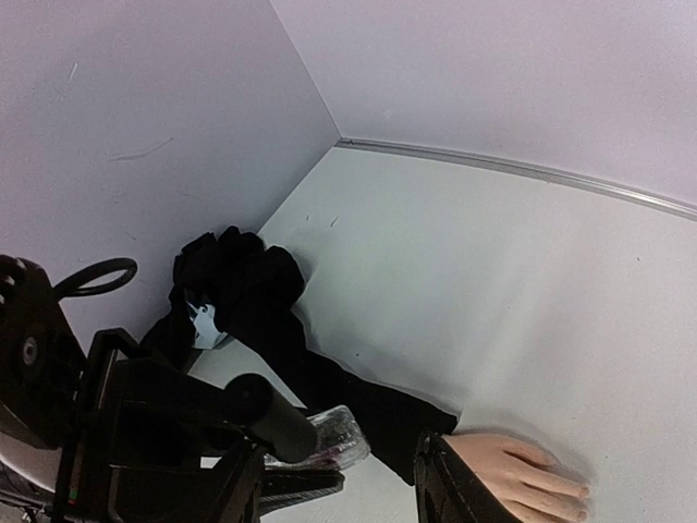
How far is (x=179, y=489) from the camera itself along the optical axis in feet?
0.325

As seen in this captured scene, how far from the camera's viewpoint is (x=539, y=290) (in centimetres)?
42.8

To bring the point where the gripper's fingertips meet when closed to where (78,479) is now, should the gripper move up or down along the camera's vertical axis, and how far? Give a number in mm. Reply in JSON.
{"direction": "down", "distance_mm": 25}

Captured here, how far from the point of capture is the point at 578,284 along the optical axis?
0.407 m

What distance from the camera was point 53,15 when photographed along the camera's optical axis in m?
0.351

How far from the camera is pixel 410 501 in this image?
0.342 meters

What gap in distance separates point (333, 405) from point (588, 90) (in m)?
0.526

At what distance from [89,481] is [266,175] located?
694 mm

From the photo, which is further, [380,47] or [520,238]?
[380,47]

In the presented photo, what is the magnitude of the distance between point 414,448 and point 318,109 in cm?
69.6

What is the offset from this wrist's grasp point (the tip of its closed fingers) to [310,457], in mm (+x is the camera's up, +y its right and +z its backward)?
(-12, -12, -17)

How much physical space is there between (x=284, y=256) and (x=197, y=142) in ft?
0.868

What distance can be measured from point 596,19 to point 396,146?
1.533ft

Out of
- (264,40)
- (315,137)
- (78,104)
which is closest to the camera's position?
(78,104)

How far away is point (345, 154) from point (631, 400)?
680mm

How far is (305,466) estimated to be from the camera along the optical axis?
0.370ft

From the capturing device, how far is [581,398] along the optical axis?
0.331 meters

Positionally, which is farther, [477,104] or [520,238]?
[477,104]

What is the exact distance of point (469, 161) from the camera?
2.029 feet

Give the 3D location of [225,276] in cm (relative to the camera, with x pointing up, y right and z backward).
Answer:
(-2.2, -17.8, -56.4)

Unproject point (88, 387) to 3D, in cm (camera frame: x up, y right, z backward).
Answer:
(-4.9, -9.8, -11.8)

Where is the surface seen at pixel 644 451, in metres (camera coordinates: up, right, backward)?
(-0.195, 0.312, -0.263)

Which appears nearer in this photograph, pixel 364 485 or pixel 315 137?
pixel 364 485

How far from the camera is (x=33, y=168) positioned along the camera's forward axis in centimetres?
41.2

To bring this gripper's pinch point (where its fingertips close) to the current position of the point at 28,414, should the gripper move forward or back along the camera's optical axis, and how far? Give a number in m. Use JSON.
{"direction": "back", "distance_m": 0.028}

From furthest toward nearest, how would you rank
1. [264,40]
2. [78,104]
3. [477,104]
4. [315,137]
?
1. [315,137]
2. [264,40]
3. [477,104]
4. [78,104]

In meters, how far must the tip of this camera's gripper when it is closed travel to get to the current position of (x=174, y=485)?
0.061
